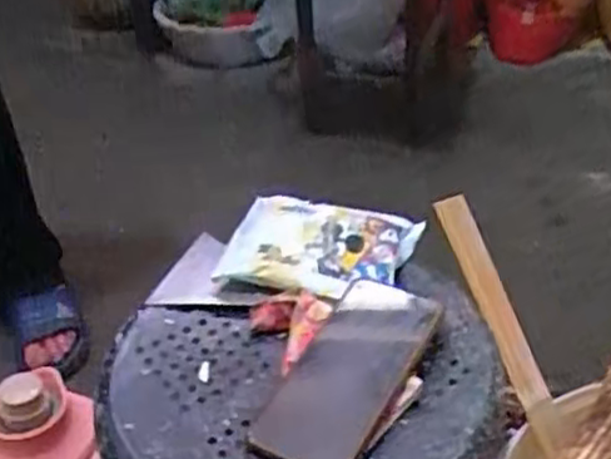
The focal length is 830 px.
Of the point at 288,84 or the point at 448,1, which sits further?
the point at 288,84

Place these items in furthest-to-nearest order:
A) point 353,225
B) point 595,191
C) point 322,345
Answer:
point 595,191
point 353,225
point 322,345

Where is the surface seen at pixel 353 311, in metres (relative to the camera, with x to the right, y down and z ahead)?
(0.036, 0.061, 0.615)

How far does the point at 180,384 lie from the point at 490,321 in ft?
0.78

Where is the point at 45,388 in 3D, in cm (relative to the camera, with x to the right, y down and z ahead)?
(-23.6, 14.4, 75.6)

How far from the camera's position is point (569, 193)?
1.61 metres

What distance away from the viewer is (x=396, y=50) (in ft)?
5.94

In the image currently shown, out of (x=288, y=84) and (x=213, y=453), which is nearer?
(x=213, y=453)

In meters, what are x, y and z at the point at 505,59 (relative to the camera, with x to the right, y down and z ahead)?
(0.445, -0.377, 1.858)

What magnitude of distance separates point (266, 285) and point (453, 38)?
1301mm

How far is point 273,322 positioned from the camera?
0.64 m

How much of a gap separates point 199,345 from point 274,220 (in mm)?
120

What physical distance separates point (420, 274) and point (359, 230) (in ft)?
0.20

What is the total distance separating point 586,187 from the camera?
5.208 feet

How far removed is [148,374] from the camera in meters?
0.63

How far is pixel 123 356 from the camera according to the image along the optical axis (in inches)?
25.00

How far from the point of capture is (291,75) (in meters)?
2.09

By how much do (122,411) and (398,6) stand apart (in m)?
1.24

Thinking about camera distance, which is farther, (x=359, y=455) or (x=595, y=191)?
(x=595, y=191)

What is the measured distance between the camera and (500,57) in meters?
1.85

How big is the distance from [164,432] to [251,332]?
107mm

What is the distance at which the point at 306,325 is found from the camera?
62.9 cm

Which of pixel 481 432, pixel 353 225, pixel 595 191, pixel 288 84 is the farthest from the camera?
pixel 288 84
